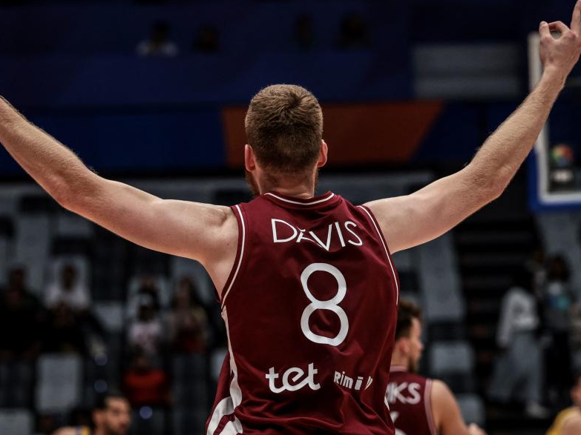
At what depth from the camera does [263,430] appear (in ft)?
8.03

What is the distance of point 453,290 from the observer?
15782 millimetres

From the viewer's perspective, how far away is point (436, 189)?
2775 mm

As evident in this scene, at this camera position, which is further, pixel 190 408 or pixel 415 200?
pixel 190 408

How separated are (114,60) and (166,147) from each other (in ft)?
4.87

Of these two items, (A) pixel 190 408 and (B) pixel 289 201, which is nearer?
(B) pixel 289 201

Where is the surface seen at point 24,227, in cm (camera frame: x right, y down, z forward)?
(-443, 17, 1719)

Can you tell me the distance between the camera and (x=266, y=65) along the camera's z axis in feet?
49.0

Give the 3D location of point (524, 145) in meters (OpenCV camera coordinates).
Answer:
(0.63, -0.19, 2.81)

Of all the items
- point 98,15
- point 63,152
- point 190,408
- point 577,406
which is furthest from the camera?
point 98,15

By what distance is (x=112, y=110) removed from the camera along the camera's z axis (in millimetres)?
14922

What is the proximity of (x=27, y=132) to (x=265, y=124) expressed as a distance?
0.58 metres

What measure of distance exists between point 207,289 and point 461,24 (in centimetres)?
733

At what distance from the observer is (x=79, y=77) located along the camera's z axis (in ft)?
48.7

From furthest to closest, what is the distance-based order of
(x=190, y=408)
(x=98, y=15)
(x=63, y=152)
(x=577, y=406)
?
(x=98, y=15) > (x=190, y=408) > (x=577, y=406) > (x=63, y=152)

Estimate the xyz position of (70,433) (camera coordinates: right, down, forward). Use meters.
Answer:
(-1.78, 1.74, 8.35)

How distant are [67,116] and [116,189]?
12.8 metres

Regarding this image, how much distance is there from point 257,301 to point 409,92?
13.1m

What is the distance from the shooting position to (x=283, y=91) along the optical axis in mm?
2580

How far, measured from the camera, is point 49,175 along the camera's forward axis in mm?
2456

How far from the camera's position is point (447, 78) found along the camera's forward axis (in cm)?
1863

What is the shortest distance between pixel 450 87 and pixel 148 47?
578 cm

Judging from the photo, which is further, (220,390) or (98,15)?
(98,15)
